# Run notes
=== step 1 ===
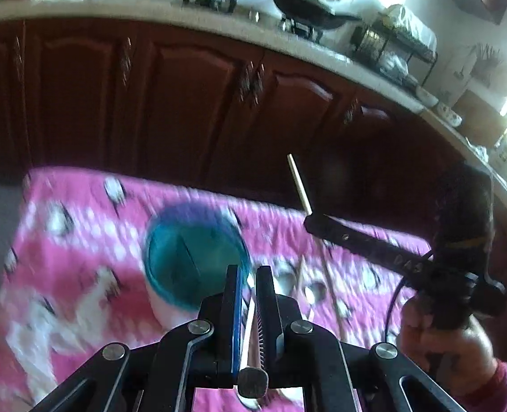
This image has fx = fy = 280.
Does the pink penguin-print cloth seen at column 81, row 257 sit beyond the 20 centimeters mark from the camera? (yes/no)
yes
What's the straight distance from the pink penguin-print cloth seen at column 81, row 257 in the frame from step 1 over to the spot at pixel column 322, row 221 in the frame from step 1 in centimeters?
roughly 32.3 centimeters
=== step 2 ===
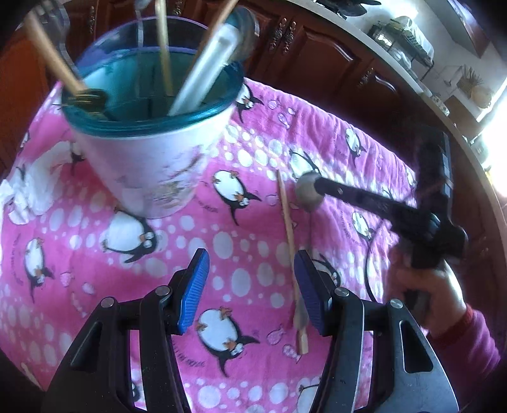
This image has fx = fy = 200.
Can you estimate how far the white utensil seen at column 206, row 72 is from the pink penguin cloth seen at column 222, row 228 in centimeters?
roughly 13.2 centimeters
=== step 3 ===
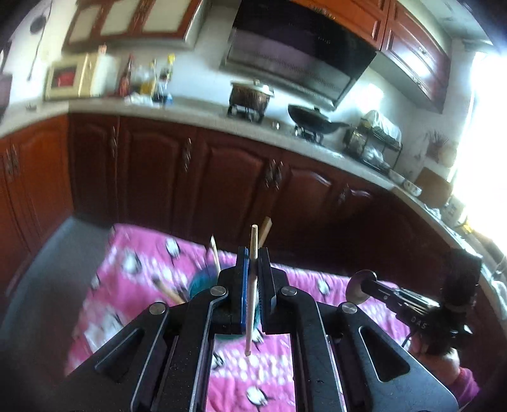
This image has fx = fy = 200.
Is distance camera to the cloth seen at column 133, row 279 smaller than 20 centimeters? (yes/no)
no
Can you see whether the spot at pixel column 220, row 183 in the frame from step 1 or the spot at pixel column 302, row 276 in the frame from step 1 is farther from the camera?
the spot at pixel column 220, row 183 in the frame from step 1
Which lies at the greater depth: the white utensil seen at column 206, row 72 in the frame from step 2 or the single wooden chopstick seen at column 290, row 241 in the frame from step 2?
the single wooden chopstick
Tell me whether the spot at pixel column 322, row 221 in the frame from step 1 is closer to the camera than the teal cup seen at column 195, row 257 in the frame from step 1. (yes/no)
yes
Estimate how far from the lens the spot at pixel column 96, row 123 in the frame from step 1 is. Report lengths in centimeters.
roughly 82.4 centimeters
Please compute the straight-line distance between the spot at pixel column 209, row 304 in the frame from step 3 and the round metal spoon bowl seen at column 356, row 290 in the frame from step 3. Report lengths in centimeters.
roughly 22.1 centimeters
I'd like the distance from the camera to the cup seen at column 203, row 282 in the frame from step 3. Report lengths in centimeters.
roughly 27.3 centimeters
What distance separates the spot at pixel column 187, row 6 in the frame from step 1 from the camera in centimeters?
roughly 69.7 centimeters
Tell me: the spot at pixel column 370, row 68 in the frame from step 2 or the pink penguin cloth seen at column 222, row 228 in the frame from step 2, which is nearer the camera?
the pink penguin cloth seen at column 222, row 228 in the frame from step 2
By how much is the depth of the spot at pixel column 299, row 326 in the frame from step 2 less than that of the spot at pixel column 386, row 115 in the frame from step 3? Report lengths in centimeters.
111.3 centimeters
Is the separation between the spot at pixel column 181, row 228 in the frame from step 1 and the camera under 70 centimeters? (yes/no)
yes
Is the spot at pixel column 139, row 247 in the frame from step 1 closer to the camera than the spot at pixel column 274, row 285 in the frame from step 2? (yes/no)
no
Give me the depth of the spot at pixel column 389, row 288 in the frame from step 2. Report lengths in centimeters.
roughly 15.1 centimeters
